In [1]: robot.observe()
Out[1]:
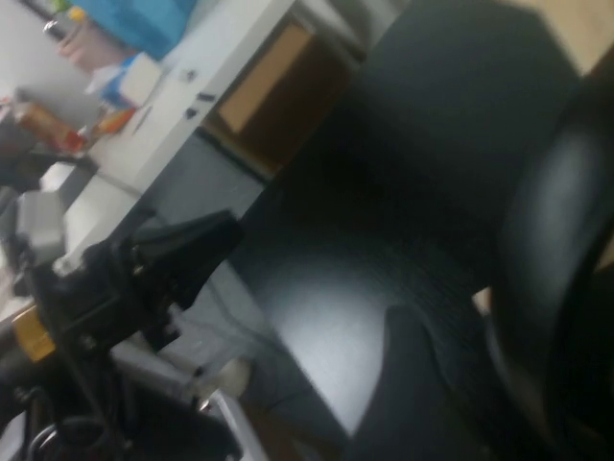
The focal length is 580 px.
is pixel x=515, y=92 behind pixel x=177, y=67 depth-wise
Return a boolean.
False
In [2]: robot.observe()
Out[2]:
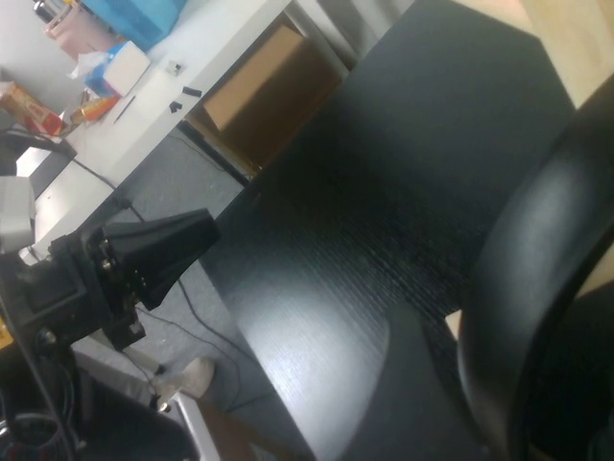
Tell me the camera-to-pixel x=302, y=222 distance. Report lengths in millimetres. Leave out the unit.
634
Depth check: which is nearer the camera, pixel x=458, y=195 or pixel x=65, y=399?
pixel x=65, y=399
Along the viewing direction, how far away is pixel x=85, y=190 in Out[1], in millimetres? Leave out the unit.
1095
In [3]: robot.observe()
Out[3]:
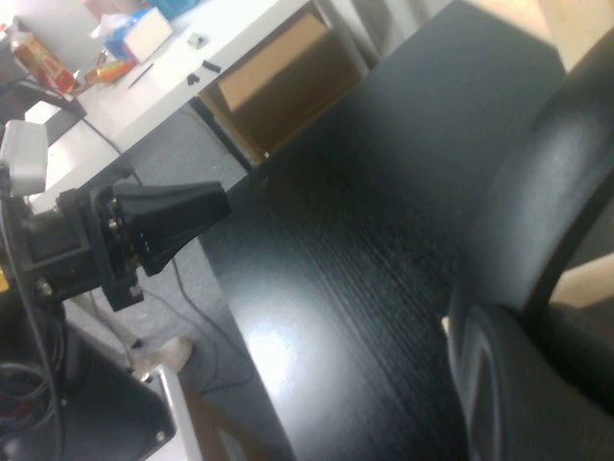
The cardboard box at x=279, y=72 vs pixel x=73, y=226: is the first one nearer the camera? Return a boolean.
False
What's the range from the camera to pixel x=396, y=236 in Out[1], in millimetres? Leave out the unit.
539
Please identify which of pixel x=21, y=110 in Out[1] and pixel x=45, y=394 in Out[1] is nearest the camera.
pixel x=45, y=394 in Out[1]
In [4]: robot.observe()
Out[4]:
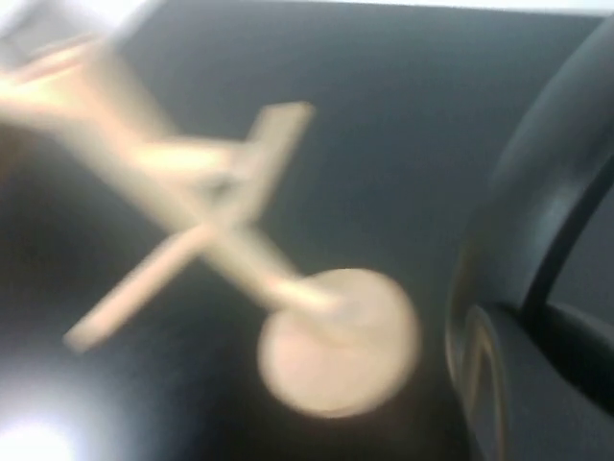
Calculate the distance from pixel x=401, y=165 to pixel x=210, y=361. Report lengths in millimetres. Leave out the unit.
232
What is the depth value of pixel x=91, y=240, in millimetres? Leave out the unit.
610
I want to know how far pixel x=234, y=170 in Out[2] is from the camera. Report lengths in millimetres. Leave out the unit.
1698
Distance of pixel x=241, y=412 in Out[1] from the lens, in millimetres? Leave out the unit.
524
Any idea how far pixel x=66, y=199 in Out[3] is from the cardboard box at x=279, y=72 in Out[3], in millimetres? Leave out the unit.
1063
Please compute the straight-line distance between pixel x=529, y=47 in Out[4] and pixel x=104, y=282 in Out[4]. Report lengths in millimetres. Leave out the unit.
454
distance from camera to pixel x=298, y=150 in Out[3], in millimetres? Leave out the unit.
732
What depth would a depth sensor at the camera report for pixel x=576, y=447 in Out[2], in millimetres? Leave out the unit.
328
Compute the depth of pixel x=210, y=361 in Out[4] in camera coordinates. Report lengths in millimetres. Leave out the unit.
463
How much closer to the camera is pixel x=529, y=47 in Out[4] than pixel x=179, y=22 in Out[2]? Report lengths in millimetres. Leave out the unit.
652
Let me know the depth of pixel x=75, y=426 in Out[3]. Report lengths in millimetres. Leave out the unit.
408
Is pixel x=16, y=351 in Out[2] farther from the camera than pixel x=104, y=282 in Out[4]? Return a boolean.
False
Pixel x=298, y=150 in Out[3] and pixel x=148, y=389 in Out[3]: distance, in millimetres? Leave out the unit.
372
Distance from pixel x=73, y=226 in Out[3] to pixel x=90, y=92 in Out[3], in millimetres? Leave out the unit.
876
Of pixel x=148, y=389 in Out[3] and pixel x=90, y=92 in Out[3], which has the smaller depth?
pixel x=148, y=389 in Out[3]
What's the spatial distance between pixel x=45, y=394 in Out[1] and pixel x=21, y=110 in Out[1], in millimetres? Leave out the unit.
993
